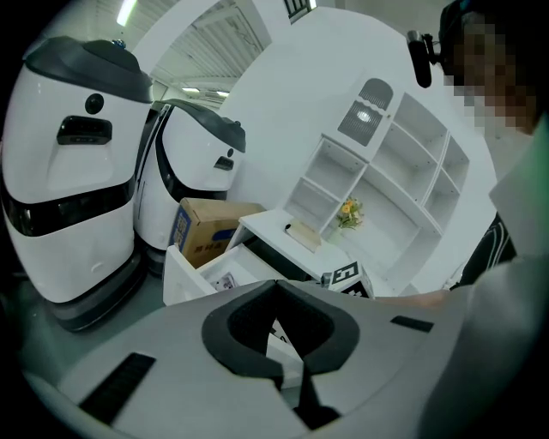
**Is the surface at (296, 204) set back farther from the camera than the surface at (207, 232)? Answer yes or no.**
Yes.

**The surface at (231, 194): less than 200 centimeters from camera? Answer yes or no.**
Yes.

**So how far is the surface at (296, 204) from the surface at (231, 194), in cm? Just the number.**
60.8

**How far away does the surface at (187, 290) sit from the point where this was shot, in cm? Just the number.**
19.4

